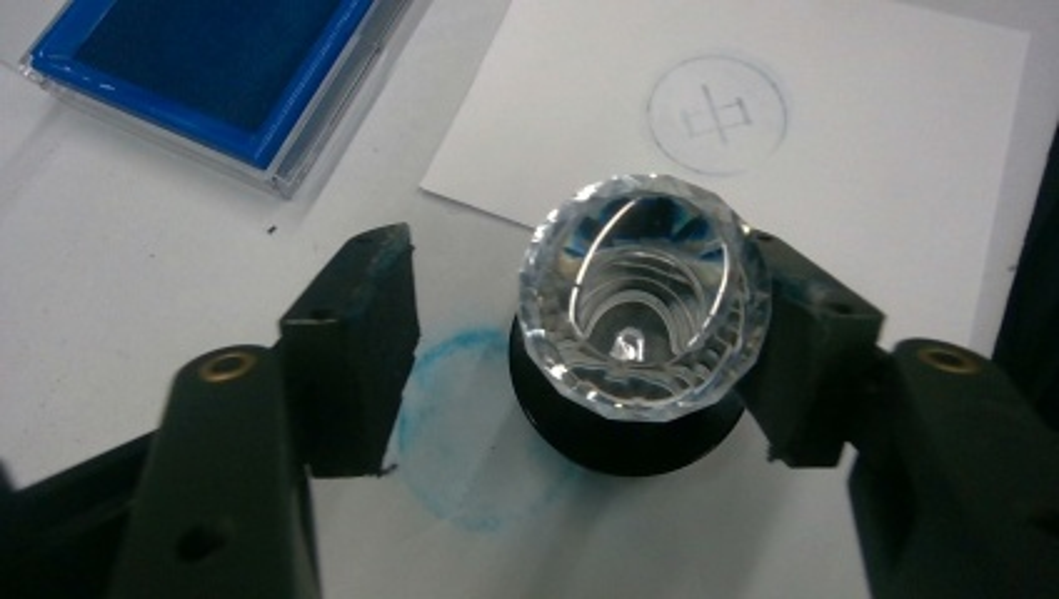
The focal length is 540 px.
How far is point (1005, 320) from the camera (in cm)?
13.5
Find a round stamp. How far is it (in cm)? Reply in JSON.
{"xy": [718, 116], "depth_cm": 15.5}
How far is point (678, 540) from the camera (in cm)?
12.7
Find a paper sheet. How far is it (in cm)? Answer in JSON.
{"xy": [825, 106], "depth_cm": 15.4}
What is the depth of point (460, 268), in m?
0.148
